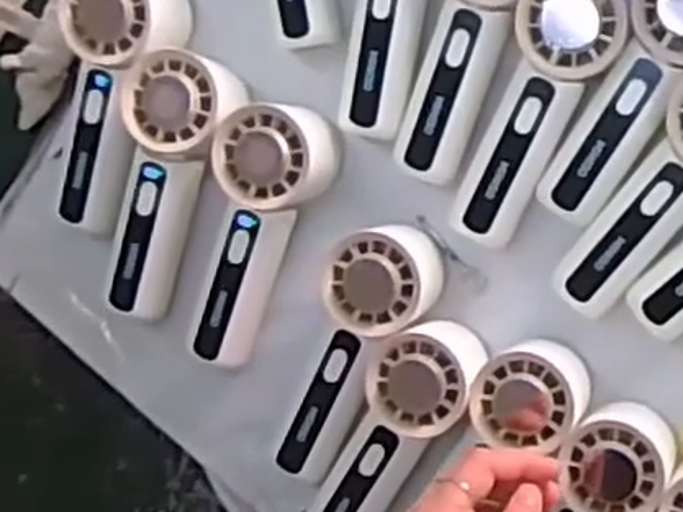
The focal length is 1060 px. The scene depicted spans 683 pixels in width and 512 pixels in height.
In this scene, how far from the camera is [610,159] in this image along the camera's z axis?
55.5 centimetres

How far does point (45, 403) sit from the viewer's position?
169.6 cm

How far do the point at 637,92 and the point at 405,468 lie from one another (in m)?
0.251

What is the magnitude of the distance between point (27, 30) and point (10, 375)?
3.470ft

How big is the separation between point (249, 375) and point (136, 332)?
7.6 cm

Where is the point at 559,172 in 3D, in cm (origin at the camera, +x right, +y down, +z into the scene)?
(12.0, -4.6, 57.1)

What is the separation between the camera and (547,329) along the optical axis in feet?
1.966

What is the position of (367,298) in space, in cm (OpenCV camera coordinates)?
(1.7, 2.3, 59.1)

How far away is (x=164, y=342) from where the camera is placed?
688mm

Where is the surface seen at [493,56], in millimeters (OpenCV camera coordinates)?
(85, -110, 578)

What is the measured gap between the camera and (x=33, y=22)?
703 millimetres

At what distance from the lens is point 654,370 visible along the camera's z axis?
57.8 centimetres

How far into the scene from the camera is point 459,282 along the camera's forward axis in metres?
0.623

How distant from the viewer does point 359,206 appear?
2.119ft

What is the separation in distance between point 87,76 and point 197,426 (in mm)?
224

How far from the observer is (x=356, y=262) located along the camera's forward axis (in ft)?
1.925
